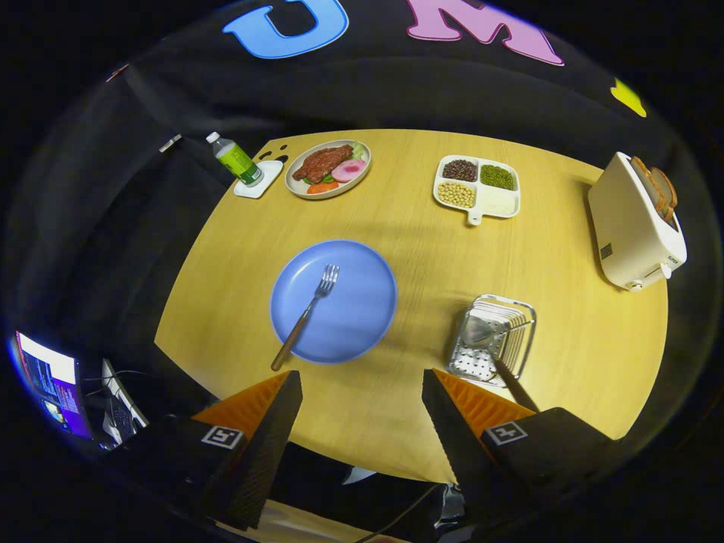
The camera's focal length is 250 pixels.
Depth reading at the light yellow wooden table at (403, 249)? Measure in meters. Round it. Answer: 0.38 meters.
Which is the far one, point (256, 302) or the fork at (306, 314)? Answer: Point (256, 302).
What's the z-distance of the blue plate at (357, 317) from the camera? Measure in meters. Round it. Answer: 0.35 meters.
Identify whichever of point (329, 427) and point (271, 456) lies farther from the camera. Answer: Point (329, 427).
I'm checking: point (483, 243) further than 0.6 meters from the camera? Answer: No.
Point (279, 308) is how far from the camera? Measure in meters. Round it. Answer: 0.37 meters.
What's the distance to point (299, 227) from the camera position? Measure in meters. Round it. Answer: 0.46 meters.
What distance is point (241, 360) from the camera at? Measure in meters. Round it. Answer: 0.37 meters.
